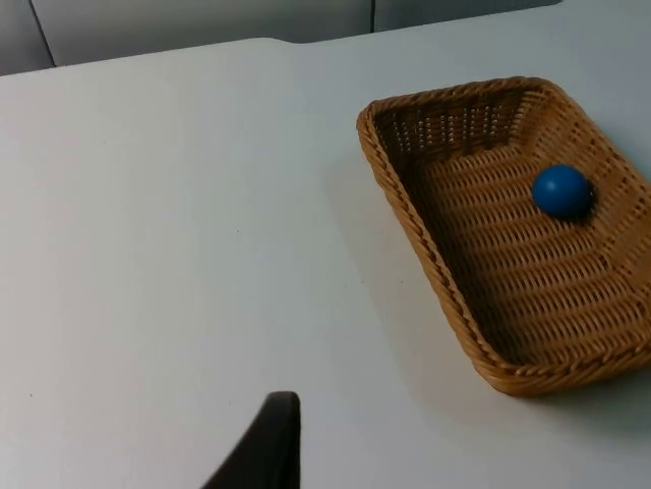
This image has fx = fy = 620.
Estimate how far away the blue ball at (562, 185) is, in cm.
51.7
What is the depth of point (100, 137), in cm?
63.0
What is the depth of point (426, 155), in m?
0.587
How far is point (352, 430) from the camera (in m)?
0.421
